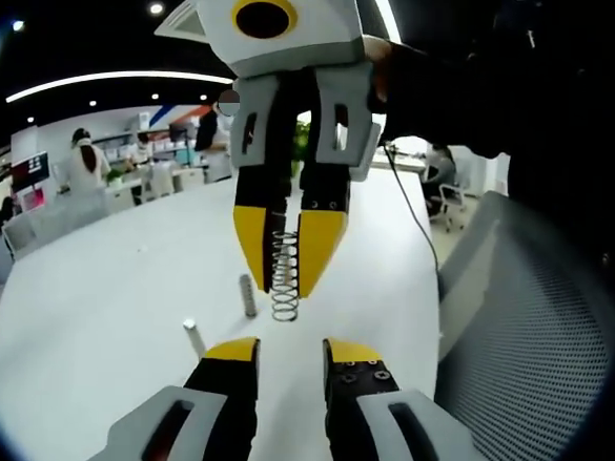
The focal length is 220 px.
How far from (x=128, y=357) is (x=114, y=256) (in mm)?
356

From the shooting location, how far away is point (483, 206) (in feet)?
0.894

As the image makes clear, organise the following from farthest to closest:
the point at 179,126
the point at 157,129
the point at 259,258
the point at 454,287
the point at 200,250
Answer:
the point at 157,129 > the point at 179,126 > the point at 200,250 > the point at 454,287 > the point at 259,258

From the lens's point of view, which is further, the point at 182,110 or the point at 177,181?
the point at 182,110

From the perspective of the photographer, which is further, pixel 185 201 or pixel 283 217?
pixel 185 201

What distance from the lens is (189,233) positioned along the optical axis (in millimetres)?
521

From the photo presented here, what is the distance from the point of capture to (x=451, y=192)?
308.6 centimetres

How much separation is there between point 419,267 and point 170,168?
3.168 meters

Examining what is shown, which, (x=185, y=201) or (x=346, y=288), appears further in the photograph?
(x=185, y=201)

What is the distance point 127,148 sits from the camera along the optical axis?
10.353 feet

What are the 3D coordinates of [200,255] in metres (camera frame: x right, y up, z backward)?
(-0.213, -0.050, -0.406)

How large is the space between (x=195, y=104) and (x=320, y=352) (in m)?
5.670

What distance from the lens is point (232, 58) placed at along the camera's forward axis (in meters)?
0.089

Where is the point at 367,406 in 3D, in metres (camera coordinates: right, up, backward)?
(0.019, -0.054, -0.051)

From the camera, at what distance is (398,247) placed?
43.2cm

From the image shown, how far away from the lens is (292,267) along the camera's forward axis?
0.388 feet

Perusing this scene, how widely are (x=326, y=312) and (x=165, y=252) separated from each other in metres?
0.371

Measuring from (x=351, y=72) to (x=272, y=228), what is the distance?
9.7 cm

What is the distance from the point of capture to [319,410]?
0.141m

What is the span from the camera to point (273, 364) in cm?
18.8

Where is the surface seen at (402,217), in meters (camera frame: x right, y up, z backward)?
(0.279, 0.038, -0.615)

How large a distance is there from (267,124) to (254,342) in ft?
0.379

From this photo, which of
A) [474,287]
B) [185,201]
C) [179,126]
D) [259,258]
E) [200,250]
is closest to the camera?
[259,258]
